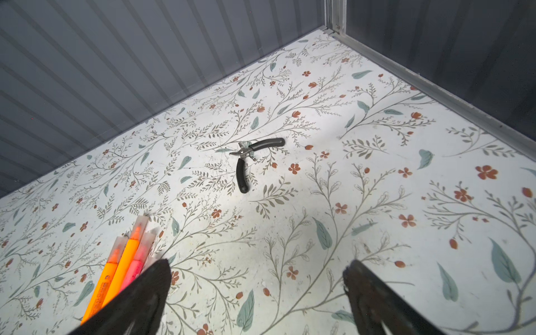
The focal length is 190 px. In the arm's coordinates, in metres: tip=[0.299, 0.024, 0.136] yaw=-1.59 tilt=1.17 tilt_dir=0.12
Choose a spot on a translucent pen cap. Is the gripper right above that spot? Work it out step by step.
Translucent pen cap: at (121, 240)
Where the gripper would land: (296, 297)
Error right in the image ~ -0.262 m
Error up in the image ~ 0.079 m
Image right, in the arm's axes = (cos(yaw), sin(yaw)) = (cos(-1.59), sin(-1.59)) = (-0.019, -1.000)
Image up, in the arm's axes = (-sin(yaw), cos(yaw)) = (1.000, -0.019)
Move = error right * image right + error up * image up = -0.262 * (-0.019, -1.000) + 0.079 * (1.000, -0.019) = (0.084, 0.260) m
Target = tip + move = (0.299, 0.024) + (0.084, 0.260) = (0.383, 0.284) m
Length of the move = sqrt(0.084**2 + 0.260**2) = 0.273 m
Lined up (within 0.02 m)? 0.273 >= 0.02, so no
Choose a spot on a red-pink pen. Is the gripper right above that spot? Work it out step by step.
Red-pink pen: at (148, 239)
Where the gripper would land: (296, 297)
Error right in the image ~ -0.208 m
Error up in the image ~ 0.074 m
Image right, in the arm's axes = (cos(yaw), sin(yaw)) = (cos(-1.59), sin(-1.59)) = (-0.019, -1.000)
Image up, in the arm's axes = (-sin(yaw), cos(yaw)) = (1.000, -0.019)
Move = error right * image right + error up * image up = -0.208 * (-0.019, -1.000) + 0.074 * (1.000, -0.019) = (0.078, 0.207) m
Target = tip + move = (0.299, 0.024) + (0.078, 0.207) = (0.377, 0.231) m
Length of the move = sqrt(0.078**2 + 0.207**2) = 0.221 m
Lined up (within 0.02 m)? 0.221 >= 0.02, so no
